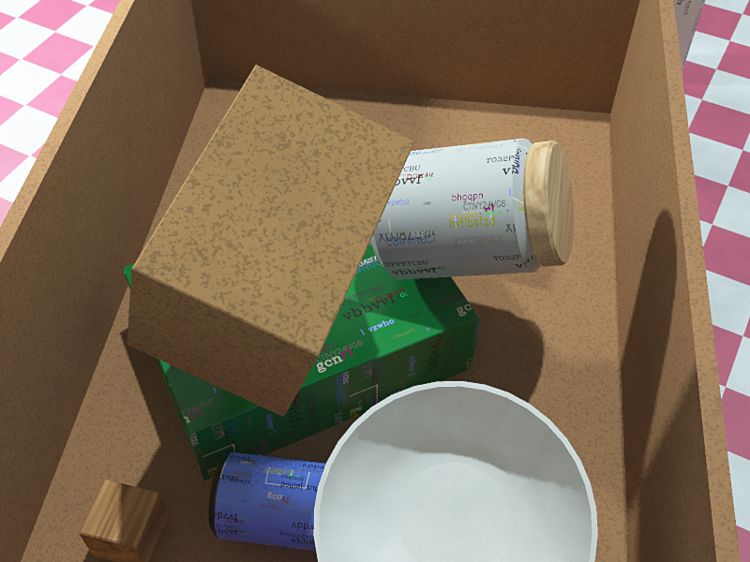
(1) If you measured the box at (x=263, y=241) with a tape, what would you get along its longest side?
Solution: roughly 16.6 cm
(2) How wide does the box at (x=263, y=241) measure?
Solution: roughly 9.6 cm
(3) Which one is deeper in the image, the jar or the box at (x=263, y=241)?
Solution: the jar
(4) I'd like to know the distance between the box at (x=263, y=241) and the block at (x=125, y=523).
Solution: roughly 21.8 cm
